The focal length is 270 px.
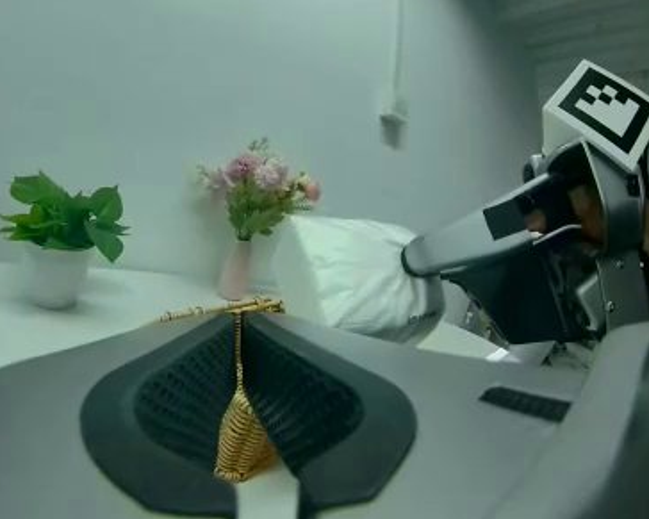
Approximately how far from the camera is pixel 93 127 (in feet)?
1.161

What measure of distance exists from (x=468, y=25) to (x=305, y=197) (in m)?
1.510

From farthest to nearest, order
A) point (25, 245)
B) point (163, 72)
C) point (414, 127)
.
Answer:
1. point (414, 127)
2. point (163, 72)
3. point (25, 245)

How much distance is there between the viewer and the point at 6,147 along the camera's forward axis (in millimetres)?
251

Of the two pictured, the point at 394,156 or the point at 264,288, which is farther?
the point at 394,156

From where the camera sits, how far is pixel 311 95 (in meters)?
0.645

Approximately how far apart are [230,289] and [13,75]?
0.657 metres

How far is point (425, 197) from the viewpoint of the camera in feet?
3.604

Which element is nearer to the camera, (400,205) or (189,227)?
(189,227)

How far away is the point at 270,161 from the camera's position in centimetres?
45.3

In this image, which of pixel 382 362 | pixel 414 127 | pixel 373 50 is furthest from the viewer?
pixel 414 127

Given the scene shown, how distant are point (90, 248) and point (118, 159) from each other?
241mm

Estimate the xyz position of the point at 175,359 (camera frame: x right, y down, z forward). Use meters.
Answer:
(-0.041, 0.031, 0.072)

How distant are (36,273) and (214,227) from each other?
394 millimetres

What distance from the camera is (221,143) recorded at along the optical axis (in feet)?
1.763

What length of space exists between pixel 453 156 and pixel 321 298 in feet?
4.175

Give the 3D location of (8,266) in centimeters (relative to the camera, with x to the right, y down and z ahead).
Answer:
(-54.1, 5.9, 27.8)

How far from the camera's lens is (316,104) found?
26.14 inches

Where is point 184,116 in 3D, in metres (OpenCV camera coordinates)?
(-0.291, -0.301, 0.464)

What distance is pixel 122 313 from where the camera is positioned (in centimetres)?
35.7

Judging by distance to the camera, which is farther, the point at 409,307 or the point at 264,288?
the point at 264,288

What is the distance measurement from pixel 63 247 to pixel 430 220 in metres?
1.213

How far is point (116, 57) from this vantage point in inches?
12.94
